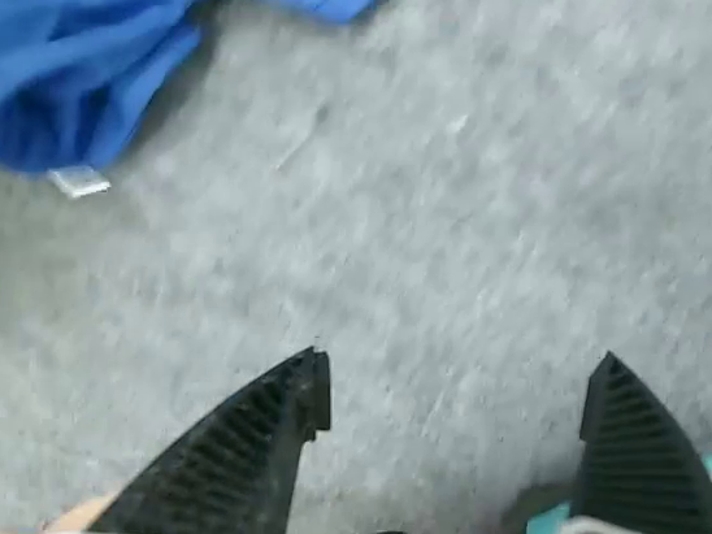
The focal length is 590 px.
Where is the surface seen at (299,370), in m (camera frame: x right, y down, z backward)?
(-0.012, 0.021, -0.122)

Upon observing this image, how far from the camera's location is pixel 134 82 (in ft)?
0.724

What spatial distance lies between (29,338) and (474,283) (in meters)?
0.192

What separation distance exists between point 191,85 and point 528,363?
17.2cm

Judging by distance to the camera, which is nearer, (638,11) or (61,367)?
(638,11)

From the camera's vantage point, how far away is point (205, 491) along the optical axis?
0.288 feet

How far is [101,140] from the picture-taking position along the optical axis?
23.1 centimetres

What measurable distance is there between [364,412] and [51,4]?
0.193 m

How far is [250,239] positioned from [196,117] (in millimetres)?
52

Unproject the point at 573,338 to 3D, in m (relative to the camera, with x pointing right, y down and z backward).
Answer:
(0.086, 0.028, -0.233)

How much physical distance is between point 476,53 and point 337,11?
5.5 centimetres

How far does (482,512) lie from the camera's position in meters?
0.254

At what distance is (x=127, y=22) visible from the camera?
215mm

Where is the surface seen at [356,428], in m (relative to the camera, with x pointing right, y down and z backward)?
(0.000, 0.067, -0.246)

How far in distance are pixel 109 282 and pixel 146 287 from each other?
1.5 cm

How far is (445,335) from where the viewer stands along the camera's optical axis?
0.237 metres

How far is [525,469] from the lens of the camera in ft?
0.815

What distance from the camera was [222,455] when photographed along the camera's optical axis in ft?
0.313

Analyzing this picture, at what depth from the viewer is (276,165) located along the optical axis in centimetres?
23.9
